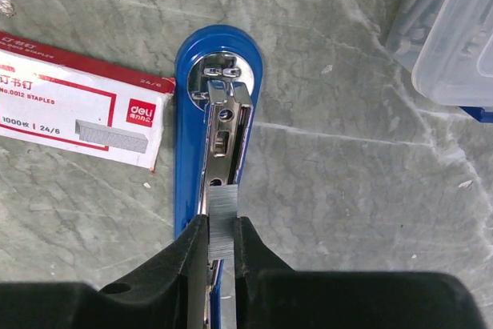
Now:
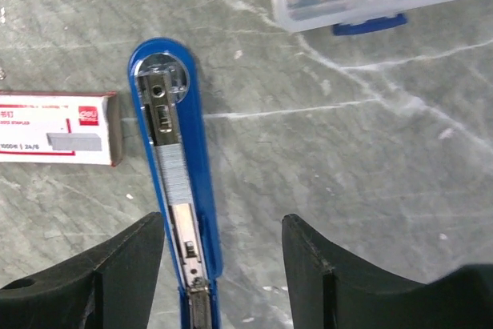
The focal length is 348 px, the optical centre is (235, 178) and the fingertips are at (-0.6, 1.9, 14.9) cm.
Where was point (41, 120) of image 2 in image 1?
[72, 103]
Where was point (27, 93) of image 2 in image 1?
[50, 53]
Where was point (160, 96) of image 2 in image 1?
[226, 120]
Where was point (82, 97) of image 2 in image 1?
[137, 87]
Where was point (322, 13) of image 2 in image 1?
[469, 91]
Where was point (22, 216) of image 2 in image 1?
[3, 184]
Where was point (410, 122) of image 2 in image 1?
[445, 169]
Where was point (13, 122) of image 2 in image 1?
[29, 95]
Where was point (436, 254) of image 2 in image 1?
[401, 268]
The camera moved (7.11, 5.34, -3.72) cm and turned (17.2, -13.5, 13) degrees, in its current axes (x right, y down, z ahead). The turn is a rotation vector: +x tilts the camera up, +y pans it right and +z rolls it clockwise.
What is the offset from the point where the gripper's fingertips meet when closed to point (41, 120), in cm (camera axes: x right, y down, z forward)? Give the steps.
In image 1: (72, 103)
Lens distortion: small
Corrected for the turn = (72, 103) rotated by (-17.2, 13.5, -13) degrees = (164, 236)
Shift in x = 164 - 41 = 123 px
Pixels from centre = 164 - 235 = -71 px
Depth = (focal length * move right - pixels from centre * move ahead) / shift = (348 * 7.11 - (-71) * (-3.72)) / 123 = (2474.28 - 264.12) / 123 = 2210.16 / 123 = 18.0 cm
Right of the camera ~ -10.2 cm
Down from the camera ~ -3.0 cm
From the fingertips = (right, down, depth) - fingertips = (-10.2, -3.0, 18.0) - (-0.6, 1.9, 14.9) = (-9.6, -4.9, 3.1) cm
Is that point where the fingertips would close? no
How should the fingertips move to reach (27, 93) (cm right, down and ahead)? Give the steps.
In image 1: (50, 53)
Lens distortion: small
Corrected for the turn = (50, 53) rotated by (-17.2, 13.5, -13) degrees = (141, 198)
Shift in x = 141 - 27 = 114 px
Pixels from centre = 141 - 235 = -94 px
Depth = (focal length * move right - pixels from centre * move ahead) / shift = (348 * 7.11 - (-94) * (-3.72)) / 114 = (2474.28 - 349.68) / 114 = 2124.6 / 114 = 18.6 cm
Right of the camera = (x - centre x) * depth / focal length = (27 - 235) * 18.6 / 348 = -11.1 cm
Down from the camera = (y - centre y) * depth / focal length = (93 - 178) * 18.6 / 348 = -4.5 cm
From the fingertips = (right, down, depth) - fingertips = (-11.1, -4.5, 18.6) - (-0.6, 1.9, 14.9) = (-10.5, -6.4, 3.7) cm
Is that point where the fingertips would close? no
